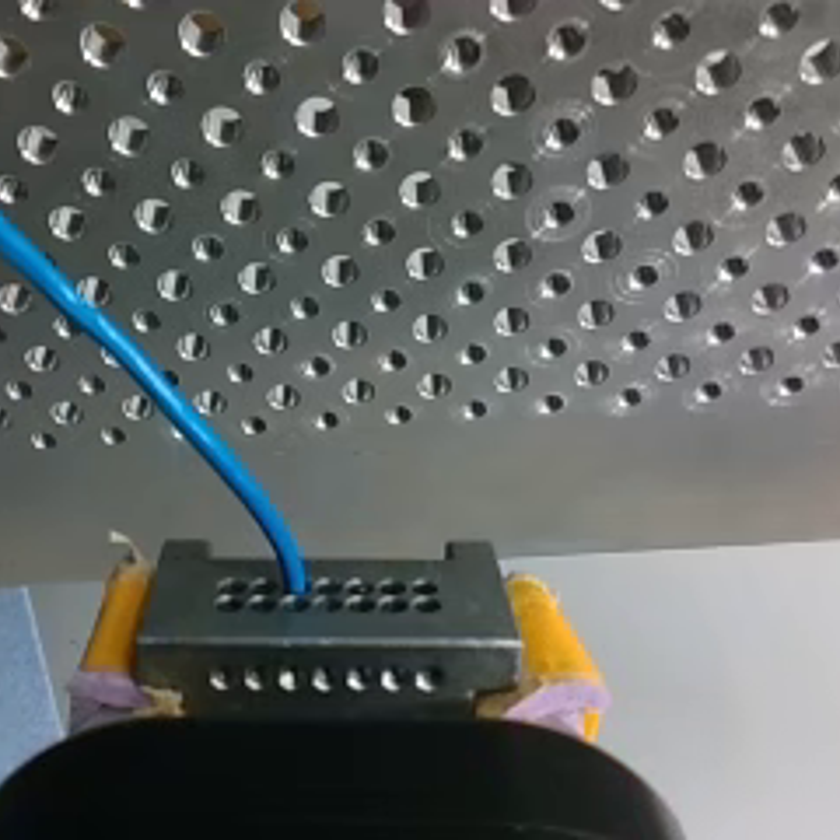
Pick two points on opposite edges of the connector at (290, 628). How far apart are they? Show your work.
True size ≈ 4.1 cm
Opposite edges: (138, 628), (519, 628)
Size in the image = 519 − 138 = 381 px
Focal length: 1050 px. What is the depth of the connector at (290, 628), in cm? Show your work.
Distance = focal length × true size ÷ size in the image = 1050 × 4.1 ÷ 381 = 11.3 cm
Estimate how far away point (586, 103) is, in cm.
21.6
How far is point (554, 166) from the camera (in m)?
0.23
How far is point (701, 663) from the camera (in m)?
0.61
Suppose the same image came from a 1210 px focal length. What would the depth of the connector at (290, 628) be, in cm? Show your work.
Distance = focal length × true size ÷ size in the image = 1210 × 4.1 ÷ 381 = 13.0 cm
